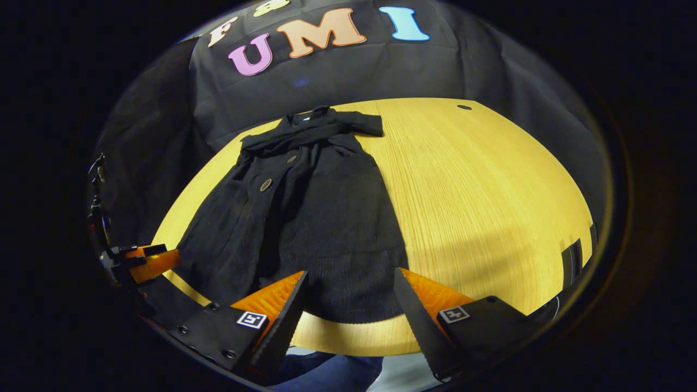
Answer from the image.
(1) How much distance separates the camera from the surface at (392,300)? I need it in millimetres.
Solution: Depth: 140 mm.
(2) How much distance separates the camera from the surface at (432,140)? I need it in millimetres.
Solution: Depth: 300 mm.
(3) How much distance separates the camera from the surface at (454,179)? I need it in millimetres.
Solution: Depth: 221 mm.
(4) How much distance separates the camera from the surface at (430,134)? I need it in millimetres.
Solution: Depth: 316 mm.
(5) How much distance separates the camera from the surface at (233,201)? I need it in millimetres.
Solution: Depth: 280 mm.
